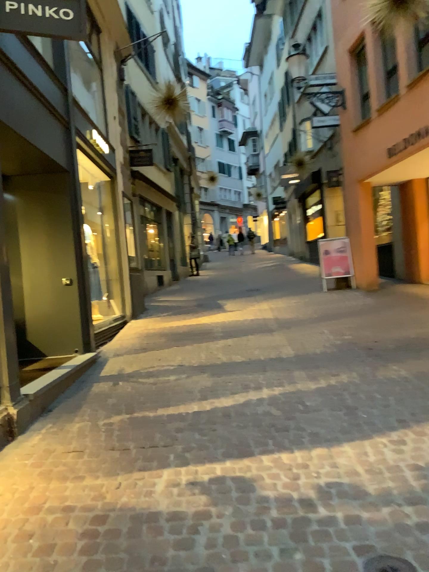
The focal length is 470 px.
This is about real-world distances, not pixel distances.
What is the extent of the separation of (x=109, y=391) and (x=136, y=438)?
1193mm

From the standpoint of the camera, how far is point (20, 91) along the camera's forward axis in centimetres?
425

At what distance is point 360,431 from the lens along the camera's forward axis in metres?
3.09

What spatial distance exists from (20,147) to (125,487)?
137 inches

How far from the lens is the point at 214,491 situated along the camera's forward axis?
8.16ft

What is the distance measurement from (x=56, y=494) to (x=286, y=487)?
1.25 m

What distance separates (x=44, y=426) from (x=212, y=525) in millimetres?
1874

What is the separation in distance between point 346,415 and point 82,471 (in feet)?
5.99

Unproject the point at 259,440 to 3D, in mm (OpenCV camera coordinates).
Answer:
(300, 1054, 3102)

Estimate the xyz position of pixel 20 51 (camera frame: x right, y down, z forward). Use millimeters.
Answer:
(-1764, -2082, 4305)

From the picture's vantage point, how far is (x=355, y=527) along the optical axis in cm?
210

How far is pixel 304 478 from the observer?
8.40 feet

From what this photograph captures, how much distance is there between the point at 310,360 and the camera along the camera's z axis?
16.4 feet

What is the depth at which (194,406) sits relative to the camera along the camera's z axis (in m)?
3.84

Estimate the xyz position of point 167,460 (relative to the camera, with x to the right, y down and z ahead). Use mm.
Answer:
(-281, 1105, 2889)

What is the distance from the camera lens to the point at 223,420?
3502 mm

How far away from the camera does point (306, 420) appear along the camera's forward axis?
11.1 feet
